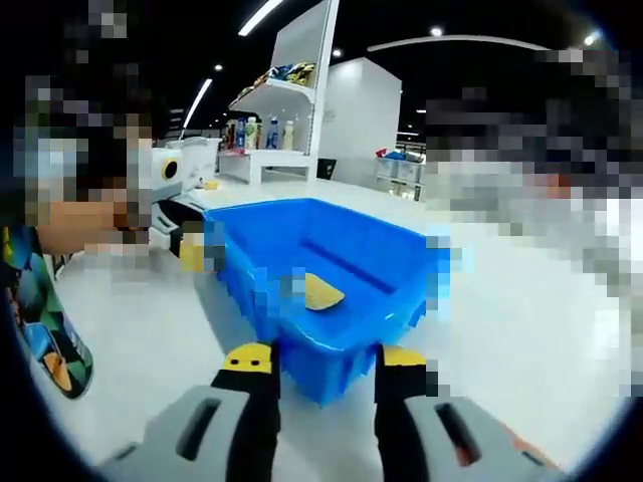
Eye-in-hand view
Where along the depth axis is the spot at (224, 380), counting from the camera? (Unit: centimeters) Around 6.1 cm.
Check: the spot at (344, 99) nearer than 500 cm to camera? Yes
Checking: how far is the spot at (170, 195) from the spot at (224, 380)? (Unit: centimeters) Around 26.8 cm.
